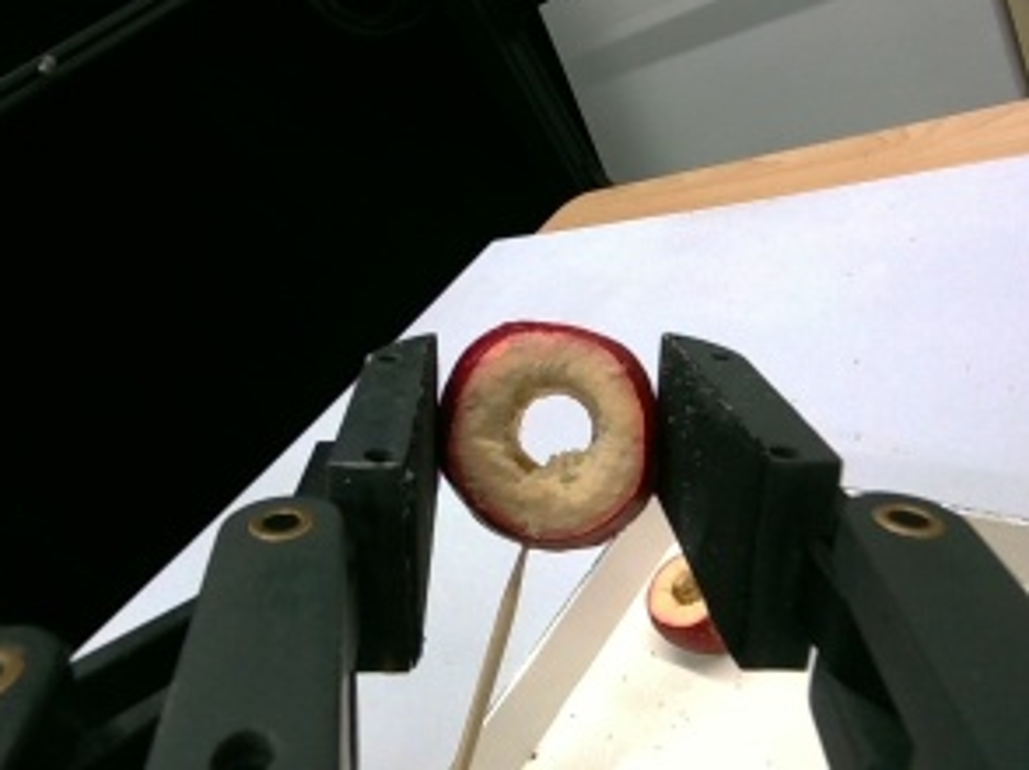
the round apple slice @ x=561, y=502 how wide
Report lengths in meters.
0.023 metres
